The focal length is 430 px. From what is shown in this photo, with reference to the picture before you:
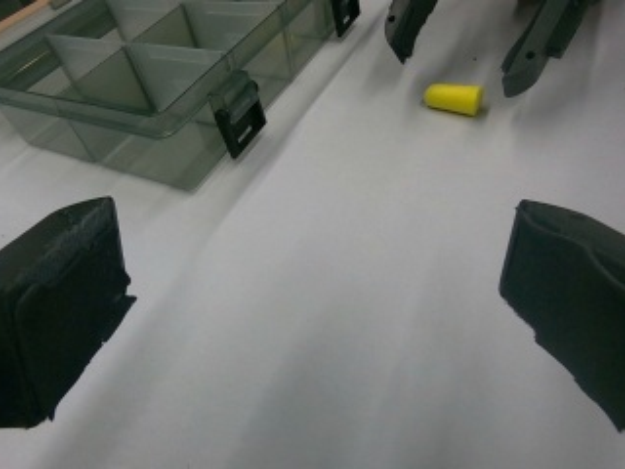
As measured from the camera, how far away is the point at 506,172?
0.175m

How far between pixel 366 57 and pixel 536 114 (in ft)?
0.321

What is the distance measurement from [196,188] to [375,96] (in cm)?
10.3

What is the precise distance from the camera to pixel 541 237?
0.074m

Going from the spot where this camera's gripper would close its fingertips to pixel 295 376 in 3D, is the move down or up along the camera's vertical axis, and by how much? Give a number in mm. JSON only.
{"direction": "down", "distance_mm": 42}

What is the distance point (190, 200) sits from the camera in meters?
0.187

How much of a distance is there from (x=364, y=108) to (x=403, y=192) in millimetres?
62

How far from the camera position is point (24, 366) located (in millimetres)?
62

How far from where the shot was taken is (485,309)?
138mm

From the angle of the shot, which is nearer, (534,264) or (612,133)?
(534,264)

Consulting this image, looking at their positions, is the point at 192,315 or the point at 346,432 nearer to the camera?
the point at 346,432

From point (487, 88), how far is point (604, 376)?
0.175 metres

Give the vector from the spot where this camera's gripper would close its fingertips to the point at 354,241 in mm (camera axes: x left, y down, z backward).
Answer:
(-14, 1, -50)

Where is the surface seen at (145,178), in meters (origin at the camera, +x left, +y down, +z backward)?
(0.081, -0.027, -0.200)

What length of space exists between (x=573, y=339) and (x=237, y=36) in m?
0.218

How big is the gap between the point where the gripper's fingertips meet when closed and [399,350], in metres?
0.046

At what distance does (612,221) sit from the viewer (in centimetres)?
15.4

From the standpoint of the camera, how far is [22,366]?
0.062m

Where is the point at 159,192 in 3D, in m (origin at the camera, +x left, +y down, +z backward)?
(0.072, -0.020, -0.193)

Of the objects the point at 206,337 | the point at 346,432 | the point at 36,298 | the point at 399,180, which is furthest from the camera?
the point at 399,180

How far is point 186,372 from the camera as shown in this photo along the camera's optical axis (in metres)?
0.135

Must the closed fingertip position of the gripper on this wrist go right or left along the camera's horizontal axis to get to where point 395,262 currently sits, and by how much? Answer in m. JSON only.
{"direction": "right", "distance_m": 0.027}

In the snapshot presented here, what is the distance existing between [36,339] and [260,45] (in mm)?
170

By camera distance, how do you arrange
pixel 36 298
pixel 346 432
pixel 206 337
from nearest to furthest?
pixel 36 298 → pixel 346 432 → pixel 206 337

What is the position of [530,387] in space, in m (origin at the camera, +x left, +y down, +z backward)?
(-0.060, 0.043, -0.122)

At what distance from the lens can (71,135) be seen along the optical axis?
0.654ft
